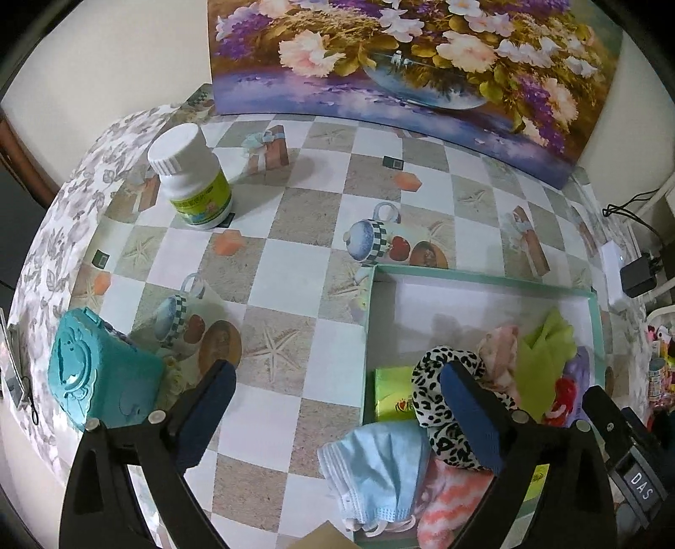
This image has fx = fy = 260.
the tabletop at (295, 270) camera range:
229mm.
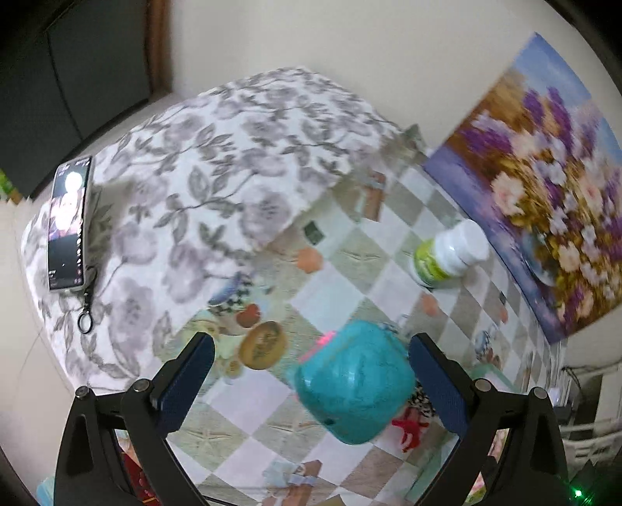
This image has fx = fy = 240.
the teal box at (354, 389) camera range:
147mm.
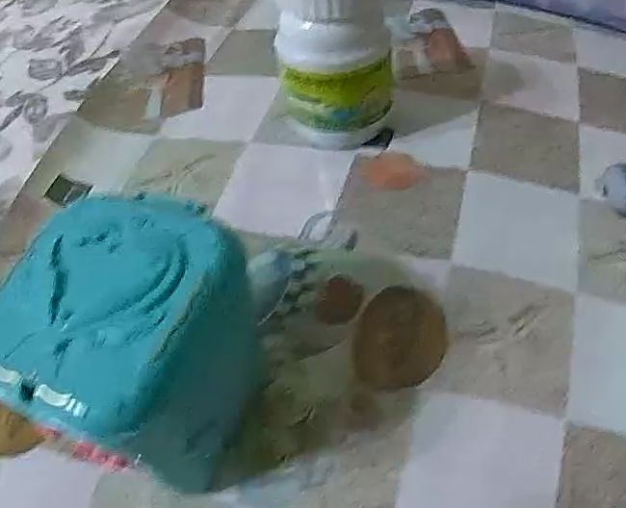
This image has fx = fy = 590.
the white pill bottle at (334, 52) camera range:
283mm.
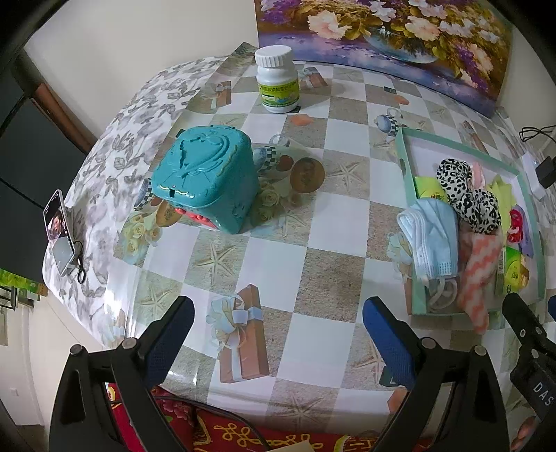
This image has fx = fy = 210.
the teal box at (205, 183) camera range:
152mm.
